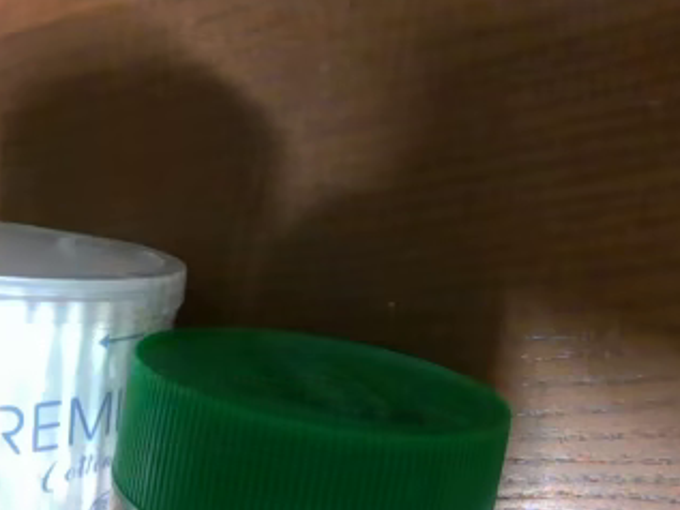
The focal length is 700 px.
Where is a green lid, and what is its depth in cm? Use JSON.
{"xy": [309, 459], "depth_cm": 9.2}
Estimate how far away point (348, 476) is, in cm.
9.2
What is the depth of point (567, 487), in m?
0.144
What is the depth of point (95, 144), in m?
0.170
